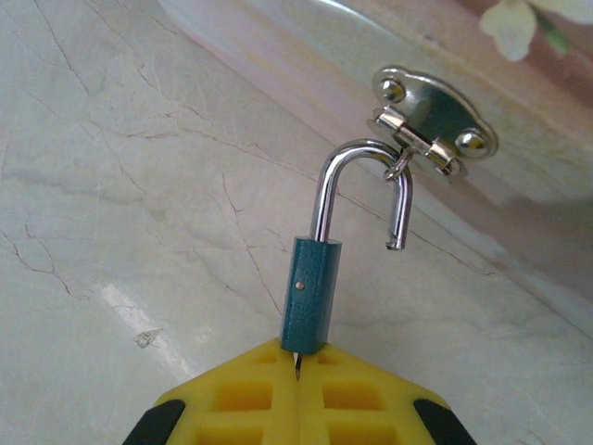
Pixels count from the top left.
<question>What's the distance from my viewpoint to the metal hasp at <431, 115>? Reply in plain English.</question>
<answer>It's roughly 0.063 meters from the lens.</answer>
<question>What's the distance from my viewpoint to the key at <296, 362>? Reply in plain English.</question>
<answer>0.080 meters or so.</answer>
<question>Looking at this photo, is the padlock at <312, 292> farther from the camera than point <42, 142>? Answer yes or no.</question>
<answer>no</answer>
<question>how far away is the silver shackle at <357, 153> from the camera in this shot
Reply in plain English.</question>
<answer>Roughly 0.079 meters.</answer>
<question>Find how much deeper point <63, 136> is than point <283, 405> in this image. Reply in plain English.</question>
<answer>By about 0.091 meters.</answer>
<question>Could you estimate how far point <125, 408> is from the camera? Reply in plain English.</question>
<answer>The camera is 0.138 meters from point <125, 408>.</answer>
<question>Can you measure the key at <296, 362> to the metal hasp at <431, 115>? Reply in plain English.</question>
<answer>Close to 0.057 meters.</answer>
